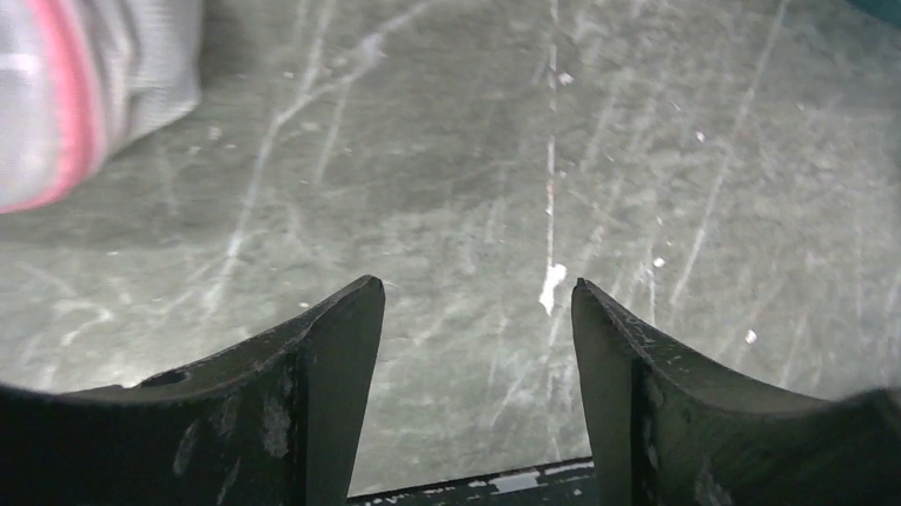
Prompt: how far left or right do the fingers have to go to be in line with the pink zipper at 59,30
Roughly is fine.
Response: 0.13 m to the left

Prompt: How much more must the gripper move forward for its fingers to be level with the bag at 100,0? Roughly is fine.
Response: 0.08 m

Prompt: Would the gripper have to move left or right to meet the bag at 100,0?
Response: left

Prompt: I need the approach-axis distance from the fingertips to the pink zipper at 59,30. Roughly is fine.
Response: 0.06 m

